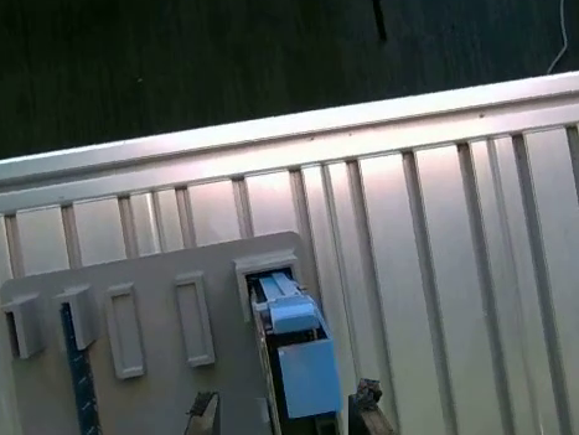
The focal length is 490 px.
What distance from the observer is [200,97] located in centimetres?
112.4

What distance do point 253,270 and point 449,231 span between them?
0.479 feet

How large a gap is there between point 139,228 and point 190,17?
93.8cm

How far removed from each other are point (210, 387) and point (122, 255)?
0.349ft

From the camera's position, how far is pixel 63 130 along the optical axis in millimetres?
1097

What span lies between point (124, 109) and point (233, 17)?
0.335m

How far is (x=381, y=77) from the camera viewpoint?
1.161m

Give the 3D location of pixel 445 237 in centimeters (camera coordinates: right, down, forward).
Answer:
(10.8, 1.4, 35.0)

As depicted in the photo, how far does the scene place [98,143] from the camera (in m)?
1.105

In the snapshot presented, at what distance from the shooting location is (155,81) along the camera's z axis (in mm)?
1117

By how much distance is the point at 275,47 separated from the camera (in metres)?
1.142

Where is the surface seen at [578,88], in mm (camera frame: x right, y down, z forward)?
(204, -91, 357)

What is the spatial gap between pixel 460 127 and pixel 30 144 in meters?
1.039

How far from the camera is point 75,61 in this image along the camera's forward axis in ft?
3.612

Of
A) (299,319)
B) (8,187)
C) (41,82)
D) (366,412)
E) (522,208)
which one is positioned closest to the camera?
(366,412)

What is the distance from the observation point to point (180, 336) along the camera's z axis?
1.063 feet

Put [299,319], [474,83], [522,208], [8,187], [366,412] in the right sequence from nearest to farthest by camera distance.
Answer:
[366,412] < [299,319] < [8,187] < [522,208] < [474,83]

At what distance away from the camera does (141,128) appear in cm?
111.1

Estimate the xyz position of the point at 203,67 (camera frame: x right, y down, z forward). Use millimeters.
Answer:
(-200, -351, 1127)

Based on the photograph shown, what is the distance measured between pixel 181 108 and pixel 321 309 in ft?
2.891

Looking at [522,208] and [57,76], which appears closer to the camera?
[522,208]

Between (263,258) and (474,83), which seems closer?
(263,258)

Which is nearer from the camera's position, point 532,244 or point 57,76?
point 532,244
